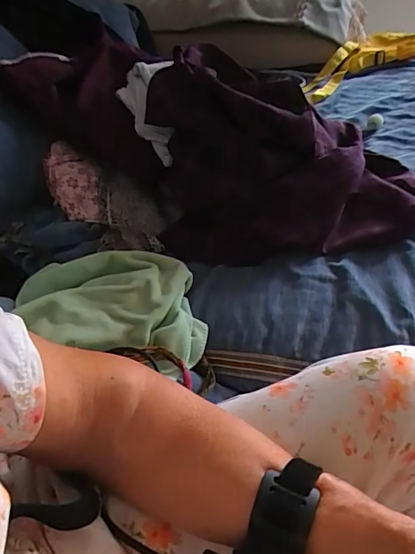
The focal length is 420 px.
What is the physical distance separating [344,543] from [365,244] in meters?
0.388

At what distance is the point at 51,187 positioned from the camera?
64.0 centimetres

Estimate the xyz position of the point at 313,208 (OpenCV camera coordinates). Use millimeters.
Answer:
(138, -90, 543)

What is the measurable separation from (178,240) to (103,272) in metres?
0.109

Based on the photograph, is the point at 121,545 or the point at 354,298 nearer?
the point at 121,545

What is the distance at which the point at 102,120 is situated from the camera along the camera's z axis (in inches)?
25.67

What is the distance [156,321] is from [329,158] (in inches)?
11.96

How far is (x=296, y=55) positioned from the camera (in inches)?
40.17

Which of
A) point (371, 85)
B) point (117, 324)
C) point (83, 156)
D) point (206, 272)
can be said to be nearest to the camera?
point (117, 324)

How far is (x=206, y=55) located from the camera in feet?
2.063

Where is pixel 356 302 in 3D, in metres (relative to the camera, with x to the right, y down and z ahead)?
(0.172, 0.030, 0.483)

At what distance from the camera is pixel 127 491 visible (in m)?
0.305

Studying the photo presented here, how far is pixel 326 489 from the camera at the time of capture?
0.260 metres

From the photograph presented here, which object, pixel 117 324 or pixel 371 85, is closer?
pixel 117 324

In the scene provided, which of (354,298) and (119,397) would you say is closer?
(119,397)

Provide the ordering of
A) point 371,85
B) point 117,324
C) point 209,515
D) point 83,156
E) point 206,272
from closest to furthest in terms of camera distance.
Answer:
point 209,515 → point 117,324 → point 206,272 → point 83,156 → point 371,85

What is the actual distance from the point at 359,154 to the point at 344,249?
0.433 feet

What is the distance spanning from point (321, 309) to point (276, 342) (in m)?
0.068

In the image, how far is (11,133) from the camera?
2.058 feet

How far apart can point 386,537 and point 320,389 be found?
0.370 ft

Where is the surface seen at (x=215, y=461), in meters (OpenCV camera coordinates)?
(0.005, 0.122, 0.282)

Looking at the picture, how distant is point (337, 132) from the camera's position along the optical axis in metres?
0.622

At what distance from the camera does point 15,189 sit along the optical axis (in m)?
0.615
